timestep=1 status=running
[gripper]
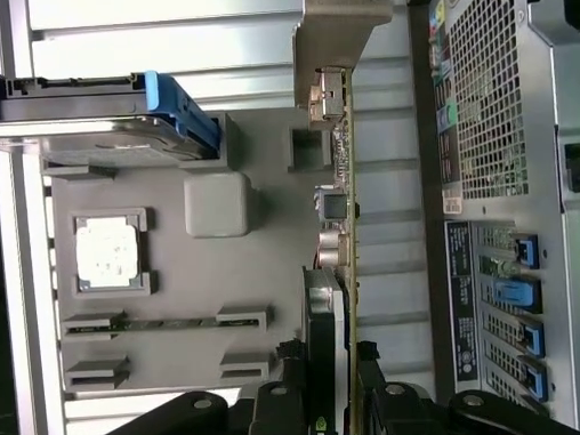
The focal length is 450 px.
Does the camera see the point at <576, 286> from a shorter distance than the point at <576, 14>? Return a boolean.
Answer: True
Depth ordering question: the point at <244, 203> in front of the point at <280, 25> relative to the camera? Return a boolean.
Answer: True
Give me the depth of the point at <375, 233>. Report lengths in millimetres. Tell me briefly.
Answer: The point at <375, 233> is at a depth of 345 mm.
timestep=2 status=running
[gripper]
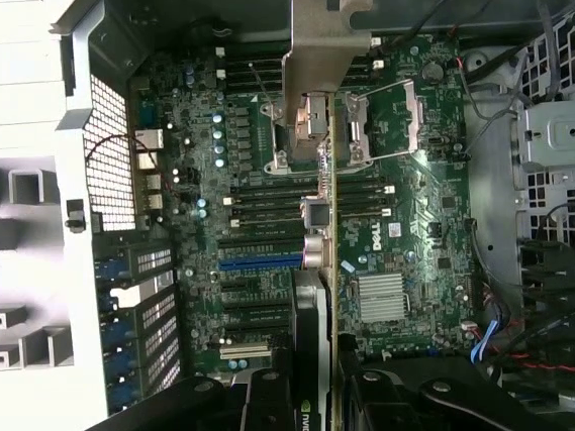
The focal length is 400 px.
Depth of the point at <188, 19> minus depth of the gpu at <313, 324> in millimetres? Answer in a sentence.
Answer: Seen from the camera, the point at <188, 19> lies further off than the gpu at <313, 324> by about 203 mm.
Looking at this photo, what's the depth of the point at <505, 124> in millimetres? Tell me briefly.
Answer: The point at <505, 124> is at a depth of 396 mm.
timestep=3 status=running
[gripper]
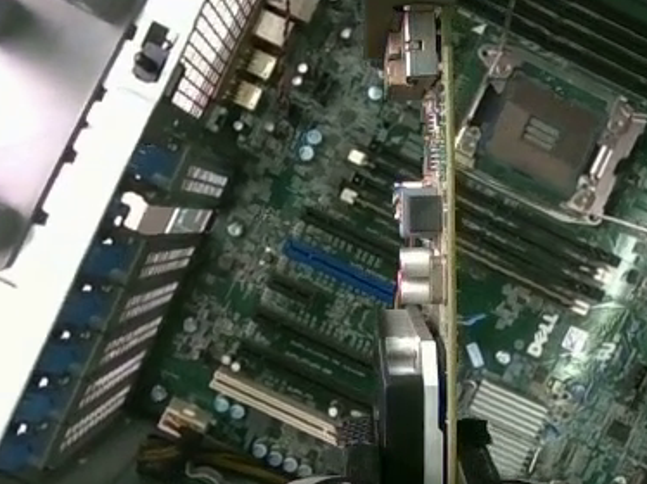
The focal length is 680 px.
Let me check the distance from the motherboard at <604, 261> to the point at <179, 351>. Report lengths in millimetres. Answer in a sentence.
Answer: Measured point to point, the motherboard at <604, 261> and the point at <179, 351> are 241 mm apart.
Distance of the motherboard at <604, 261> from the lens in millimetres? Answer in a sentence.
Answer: Seen from the camera, the motherboard at <604, 261> lies at a depth of 366 mm.
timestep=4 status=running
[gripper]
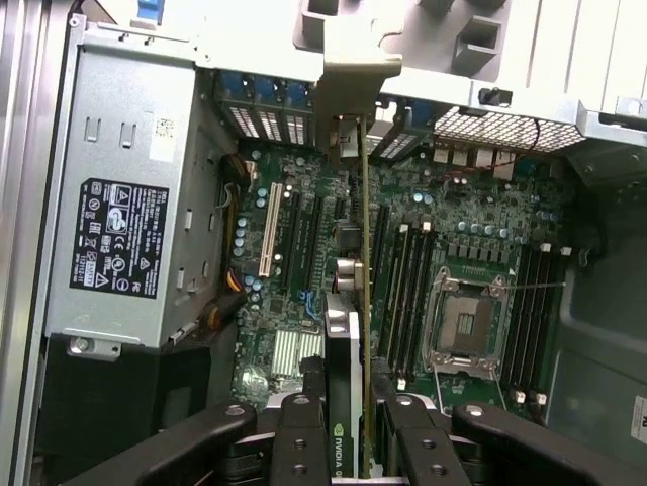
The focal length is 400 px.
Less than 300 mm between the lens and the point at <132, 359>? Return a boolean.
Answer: True
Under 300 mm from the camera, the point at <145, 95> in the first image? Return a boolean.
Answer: True
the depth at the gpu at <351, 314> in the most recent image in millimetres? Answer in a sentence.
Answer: The distance from the camera to the gpu at <351, 314> in the most recent image is 138 mm.
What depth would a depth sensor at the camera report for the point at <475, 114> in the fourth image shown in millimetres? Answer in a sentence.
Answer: From where the picture was taken, the point at <475, 114> in the fourth image shown is about 247 mm away.
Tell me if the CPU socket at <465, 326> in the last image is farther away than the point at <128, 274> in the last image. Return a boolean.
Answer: True
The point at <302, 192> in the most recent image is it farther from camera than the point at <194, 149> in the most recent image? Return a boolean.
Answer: True
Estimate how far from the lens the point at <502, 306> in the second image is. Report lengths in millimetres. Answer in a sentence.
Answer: The z-distance from the camera to the point at <502, 306> in the second image is 381 mm.
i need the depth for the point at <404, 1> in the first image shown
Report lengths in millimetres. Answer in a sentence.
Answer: The z-distance from the camera to the point at <404, 1> in the first image shown is 337 mm.
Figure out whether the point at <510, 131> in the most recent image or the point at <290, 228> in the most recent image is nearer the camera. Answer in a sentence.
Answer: Depth-wise, of the point at <290, 228> in the most recent image and the point at <510, 131> in the most recent image, the nearer is the point at <510, 131> in the most recent image.
